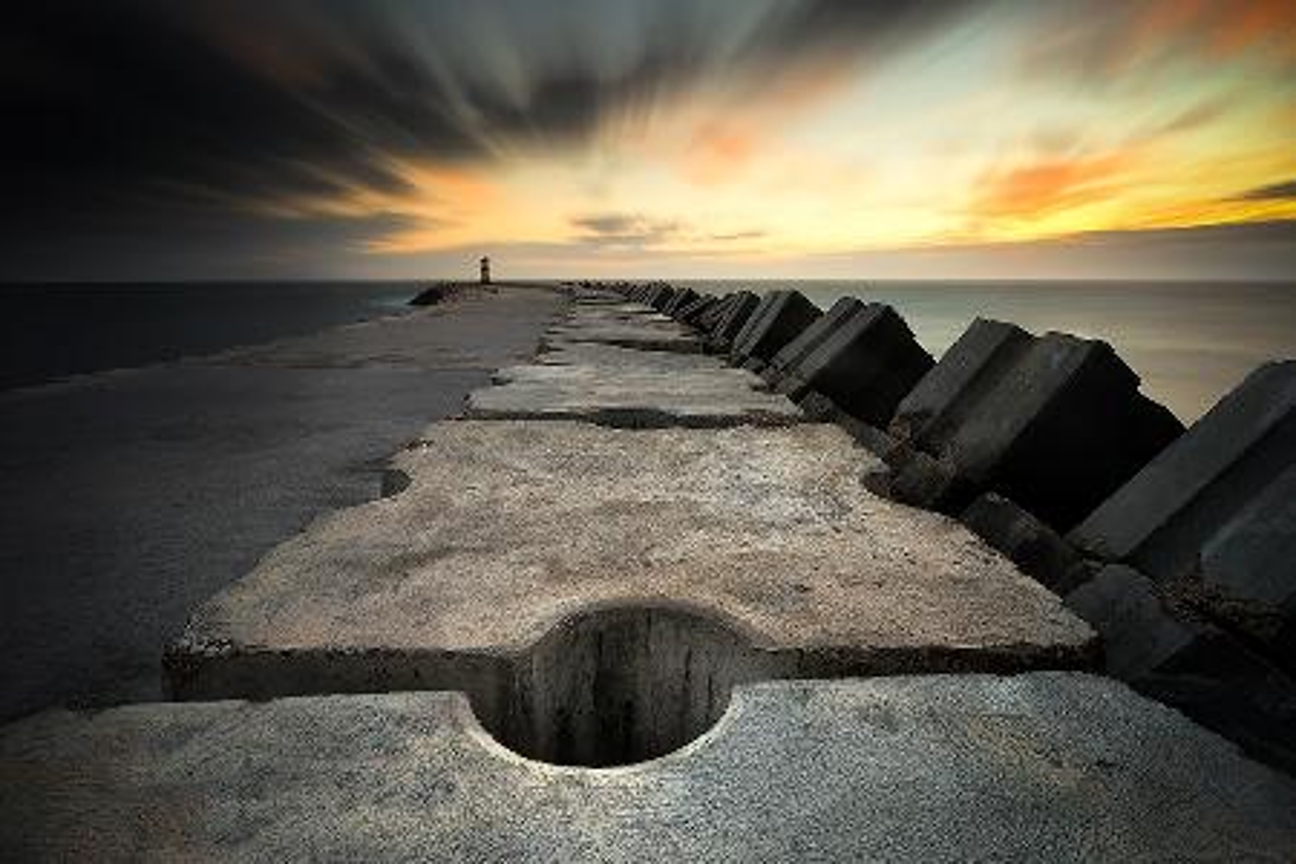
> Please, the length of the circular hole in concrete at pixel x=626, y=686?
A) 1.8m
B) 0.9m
B) 0.9m
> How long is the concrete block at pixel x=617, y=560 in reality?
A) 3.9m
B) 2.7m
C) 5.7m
B) 2.7m
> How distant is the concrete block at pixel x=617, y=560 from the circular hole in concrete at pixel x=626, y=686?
0.4m.
